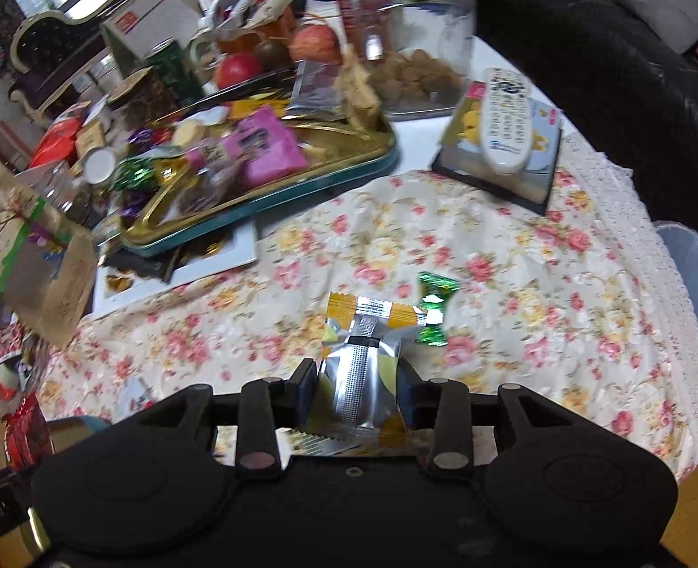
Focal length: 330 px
**Compared with point (567, 388), is the floral tablecloth located at (526, 261) closer to the camera? Reply YES or NO.**
NO.

**How much farther from the camera is the book located at (541, 158) than point (377, 441)? In centimetres, please.**
12.0 centimetres.

**Point (567, 388) to the floral tablecloth located at (526, 261), how far? In centimetres, please.**
11.2 centimetres.

**i need the depth for point (128, 317)
In centimetres, please.**
28.4 centimetres.

**the camera and point (186, 315) more than 17 centimetres apart? Reply YES or NO.**
YES.

**Checking: how far is the book located at (541, 158) from point (377, 441)? In centimetres, please.**
27.0 centimetres.

**How far apart are point (411, 225) and point (186, 315) in real space, point to point? In centimetres, please.**
22.7 centimetres.

